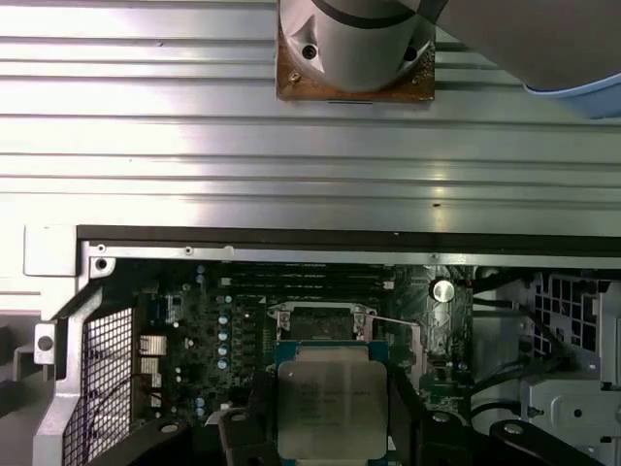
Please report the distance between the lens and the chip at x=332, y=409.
5.8 in
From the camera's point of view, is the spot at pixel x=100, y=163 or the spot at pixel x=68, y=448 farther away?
the spot at pixel x=100, y=163
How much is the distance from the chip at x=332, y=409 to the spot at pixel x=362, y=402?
0.5 in
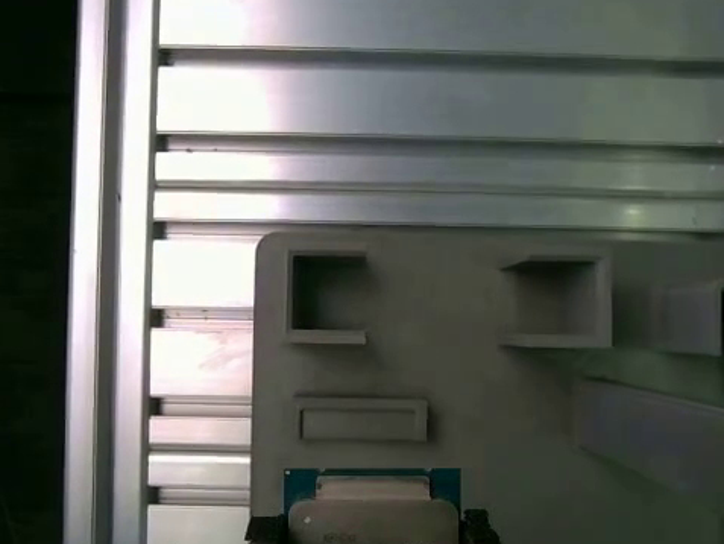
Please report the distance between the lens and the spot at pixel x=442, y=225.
10.9 in
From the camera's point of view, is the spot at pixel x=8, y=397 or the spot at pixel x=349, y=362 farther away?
the spot at pixel x=8, y=397
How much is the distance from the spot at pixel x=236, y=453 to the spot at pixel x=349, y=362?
2.6 in
